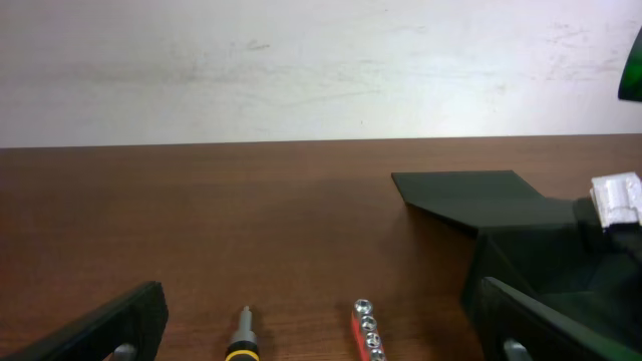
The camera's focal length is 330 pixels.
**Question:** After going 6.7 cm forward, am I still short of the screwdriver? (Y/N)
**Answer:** Y

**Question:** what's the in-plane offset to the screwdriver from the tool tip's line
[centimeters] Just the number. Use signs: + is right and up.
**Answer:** -6.0, -14.7

